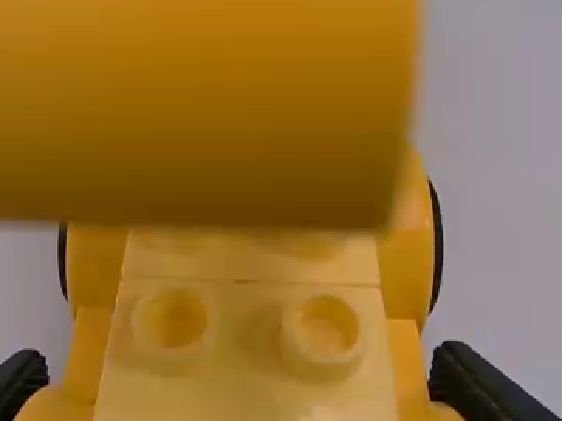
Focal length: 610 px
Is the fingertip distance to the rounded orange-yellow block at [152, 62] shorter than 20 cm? Yes
